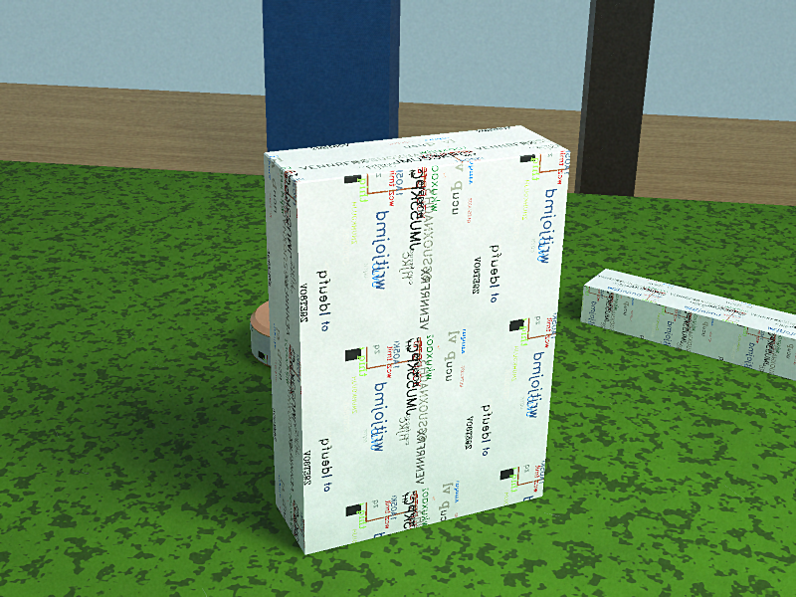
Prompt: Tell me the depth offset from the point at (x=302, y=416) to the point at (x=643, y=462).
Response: 14.2 cm

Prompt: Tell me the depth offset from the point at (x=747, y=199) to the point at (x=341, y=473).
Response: -352.1 cm

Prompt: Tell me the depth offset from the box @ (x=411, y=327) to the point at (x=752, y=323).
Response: 25.9 cm

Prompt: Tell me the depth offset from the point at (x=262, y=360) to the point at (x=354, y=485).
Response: -22.6 cm

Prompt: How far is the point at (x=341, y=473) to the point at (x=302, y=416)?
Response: 5.0 cm

